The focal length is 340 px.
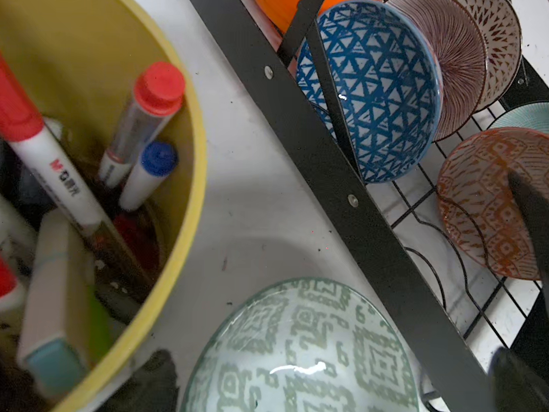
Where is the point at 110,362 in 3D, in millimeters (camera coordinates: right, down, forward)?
(-28, 25, 70)

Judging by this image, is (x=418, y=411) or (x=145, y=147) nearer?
(x=145, y=147)

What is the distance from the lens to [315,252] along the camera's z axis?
0.832ft

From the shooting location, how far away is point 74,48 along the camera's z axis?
0.386ft

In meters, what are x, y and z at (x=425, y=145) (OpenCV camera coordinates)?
(0.093, -0.035, 0.198)

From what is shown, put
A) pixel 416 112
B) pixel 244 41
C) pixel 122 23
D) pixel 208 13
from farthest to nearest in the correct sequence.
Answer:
pixel 208 13
pixel 244 41
pixel 416 112
pixel 122 23

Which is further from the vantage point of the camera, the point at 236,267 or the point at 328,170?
the point at 236,267

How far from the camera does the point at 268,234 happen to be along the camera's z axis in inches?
9.77

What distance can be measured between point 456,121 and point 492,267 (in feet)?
0.388

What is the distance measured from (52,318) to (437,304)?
0.556 feet

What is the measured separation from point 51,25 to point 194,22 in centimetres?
19.8

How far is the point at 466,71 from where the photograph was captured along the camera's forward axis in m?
0.232

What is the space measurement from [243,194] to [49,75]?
0.454 feet

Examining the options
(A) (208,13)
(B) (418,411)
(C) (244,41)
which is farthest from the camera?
(A) (208,13)

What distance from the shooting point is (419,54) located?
0.184 meters

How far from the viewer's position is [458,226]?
0.936 feet

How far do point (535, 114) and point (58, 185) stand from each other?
331 mm

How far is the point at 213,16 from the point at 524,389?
0.261m

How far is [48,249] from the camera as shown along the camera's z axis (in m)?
0.120

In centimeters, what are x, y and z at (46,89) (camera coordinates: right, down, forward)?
(-8.1, -4.0, 13.6)

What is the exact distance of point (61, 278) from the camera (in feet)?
0.347

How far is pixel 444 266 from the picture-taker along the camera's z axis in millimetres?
284

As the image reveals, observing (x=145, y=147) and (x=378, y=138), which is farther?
(x=378, y=138)
